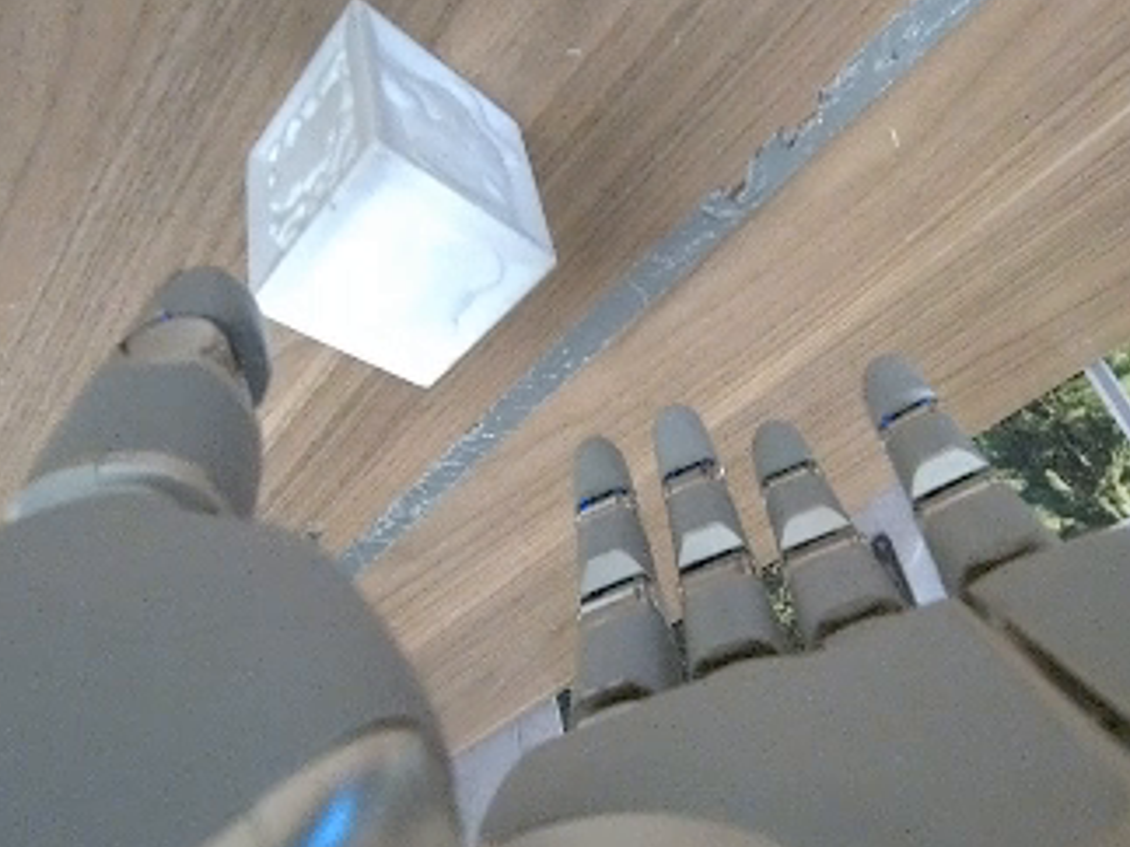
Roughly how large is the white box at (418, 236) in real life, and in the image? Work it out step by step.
Physical size ≈ 7.4 cm
Edge pixels: (271, 126), (511, 307)
Apparent size = sqrt((511 - 271)^2 + (307 - 126)^2) = 301 px
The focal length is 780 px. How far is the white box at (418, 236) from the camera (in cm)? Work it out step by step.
Distance = focal length * physical size / apparent size = 780 * 7.4 / 301 = 19.2 cm
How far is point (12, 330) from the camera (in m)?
0.237
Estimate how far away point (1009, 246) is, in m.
0.329
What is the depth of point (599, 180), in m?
0.249
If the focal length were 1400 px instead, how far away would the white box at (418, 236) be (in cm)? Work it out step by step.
Distance = focal length * physical size / apparent size = 1400 * 7.4 / 301 = 34.4 cm
